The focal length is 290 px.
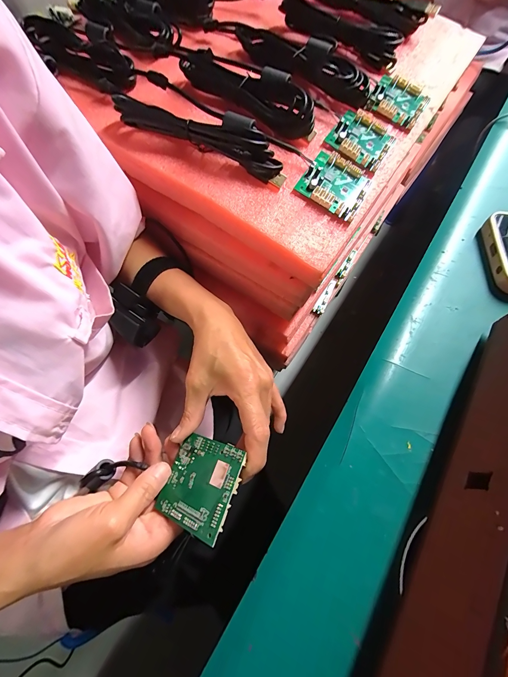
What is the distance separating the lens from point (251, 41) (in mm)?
319

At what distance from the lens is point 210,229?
0.913ft

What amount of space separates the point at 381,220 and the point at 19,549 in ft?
2.03

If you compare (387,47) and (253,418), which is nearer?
(253,418)

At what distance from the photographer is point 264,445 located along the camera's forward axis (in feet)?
0.66

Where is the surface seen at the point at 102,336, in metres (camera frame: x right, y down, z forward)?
(-0.139, -0.002, 0.267)

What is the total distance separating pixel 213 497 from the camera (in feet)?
0.64

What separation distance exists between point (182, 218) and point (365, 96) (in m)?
0.23

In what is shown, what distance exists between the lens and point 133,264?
288 millimetres

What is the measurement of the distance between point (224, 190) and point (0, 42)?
0.484 ft

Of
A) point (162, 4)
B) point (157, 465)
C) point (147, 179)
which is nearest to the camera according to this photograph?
point (157, 465)

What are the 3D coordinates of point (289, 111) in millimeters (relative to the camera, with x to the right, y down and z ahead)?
(33, -215, 276)

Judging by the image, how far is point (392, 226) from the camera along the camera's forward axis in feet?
4.17

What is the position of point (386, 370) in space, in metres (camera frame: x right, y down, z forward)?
(0.095, 0.023, 0.209)

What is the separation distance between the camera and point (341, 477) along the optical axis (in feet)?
0.60

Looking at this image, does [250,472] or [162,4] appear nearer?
[250,472]

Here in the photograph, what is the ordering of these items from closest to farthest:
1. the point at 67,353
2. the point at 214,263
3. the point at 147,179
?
the point at 67,353
the point at 147,179
the point at 214,263

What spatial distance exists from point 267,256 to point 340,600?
0.24 metres

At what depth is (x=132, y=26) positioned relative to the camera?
1.046 feet

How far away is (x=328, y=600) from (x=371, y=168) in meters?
0.34

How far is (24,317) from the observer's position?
168 mm

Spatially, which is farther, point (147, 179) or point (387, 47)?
point (387, 47)

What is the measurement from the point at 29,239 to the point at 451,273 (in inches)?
12.09
